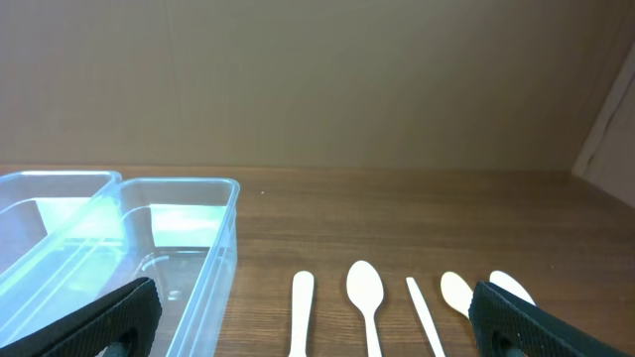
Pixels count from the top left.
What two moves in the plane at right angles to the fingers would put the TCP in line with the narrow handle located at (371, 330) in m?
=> 0.052 meters to the right, 0.182 meters down
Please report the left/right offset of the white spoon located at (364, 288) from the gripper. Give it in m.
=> 0.052 meters to the right
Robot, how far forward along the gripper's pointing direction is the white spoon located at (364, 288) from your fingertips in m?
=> 0.191 meters
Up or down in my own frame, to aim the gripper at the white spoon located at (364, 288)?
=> down
